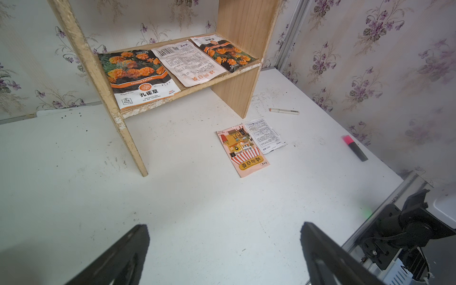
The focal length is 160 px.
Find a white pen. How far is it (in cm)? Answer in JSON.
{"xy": [293, 112], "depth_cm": 68.4}
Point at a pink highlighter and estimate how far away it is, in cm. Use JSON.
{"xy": [347, 139], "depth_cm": 63.4}
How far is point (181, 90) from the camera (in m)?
0.327
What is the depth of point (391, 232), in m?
0.400
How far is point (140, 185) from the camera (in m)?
0.417
